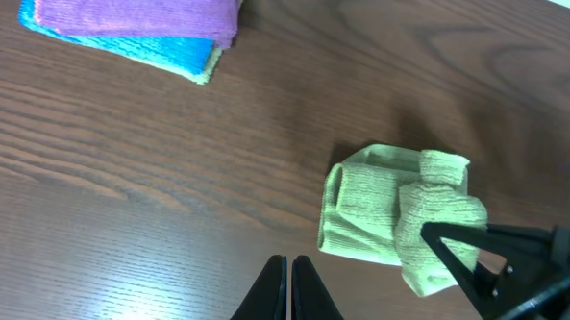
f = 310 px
[request] Does the point at 336,67 appear deeper in the image than the point at 187,33?
(A) No
(B) Yes
[reply] (B)
[request] So which is further, the point at 456,316 or the point at 106,214?
(A) the point at 456,316
(B) the point at 106,214
[reply] (A)
[request] If I'm looking through this camera, how far away is the point at 295,108?
(A) 0.03 m
(B) 0.32 m
(C) 0.07 m
(D) 0.15 m
[reply] (B)
[request] What distance is the point at 125,74 from the camera at?
(A) 0.30 m
(B) 0.59 m
[reply] (A)
